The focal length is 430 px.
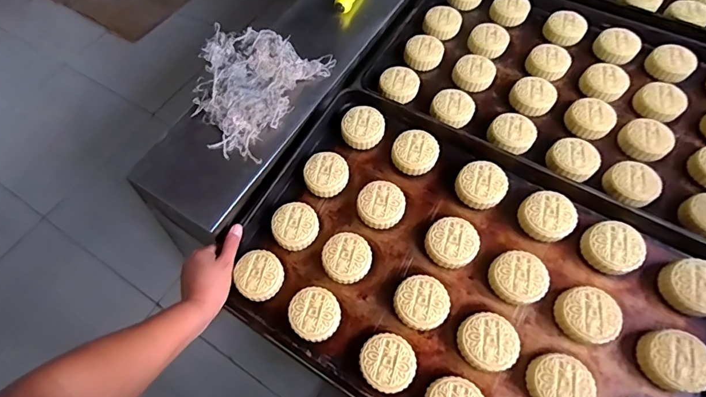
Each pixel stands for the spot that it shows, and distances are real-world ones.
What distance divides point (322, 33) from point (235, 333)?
95.5 cm

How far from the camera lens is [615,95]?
767 millimetres

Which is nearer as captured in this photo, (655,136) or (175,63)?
(655,136)

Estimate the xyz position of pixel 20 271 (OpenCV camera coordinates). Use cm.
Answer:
(-124.7, 27.5, 145.8)

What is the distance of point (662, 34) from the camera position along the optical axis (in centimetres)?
81.3

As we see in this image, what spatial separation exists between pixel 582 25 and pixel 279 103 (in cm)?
57.6

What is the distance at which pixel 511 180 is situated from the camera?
650 millimetres

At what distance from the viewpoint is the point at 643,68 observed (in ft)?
2.68

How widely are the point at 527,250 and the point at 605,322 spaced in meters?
0.12

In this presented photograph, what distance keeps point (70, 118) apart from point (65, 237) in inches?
20.64

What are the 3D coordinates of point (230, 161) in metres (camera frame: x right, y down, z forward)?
(-0.189, -0.056, 0.632)

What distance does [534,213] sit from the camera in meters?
0.62

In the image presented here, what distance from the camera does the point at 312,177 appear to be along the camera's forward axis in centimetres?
63.1

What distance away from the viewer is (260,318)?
1.910 ft

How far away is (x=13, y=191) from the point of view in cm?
151.4

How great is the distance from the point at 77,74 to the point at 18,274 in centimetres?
88.2

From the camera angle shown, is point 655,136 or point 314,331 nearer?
point 314,331

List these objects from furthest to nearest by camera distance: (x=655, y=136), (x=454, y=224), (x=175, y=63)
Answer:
(x=175, y=63), (x=655, y=136), (x=454, y=224)

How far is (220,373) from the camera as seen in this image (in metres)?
1.29

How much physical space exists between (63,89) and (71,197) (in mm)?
527

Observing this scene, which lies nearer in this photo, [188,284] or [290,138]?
[188,284]

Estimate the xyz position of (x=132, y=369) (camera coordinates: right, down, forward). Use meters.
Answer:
(-0.216, 0.167, 0.398)

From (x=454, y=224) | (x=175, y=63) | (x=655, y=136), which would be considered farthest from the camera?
(x=175, y=63)
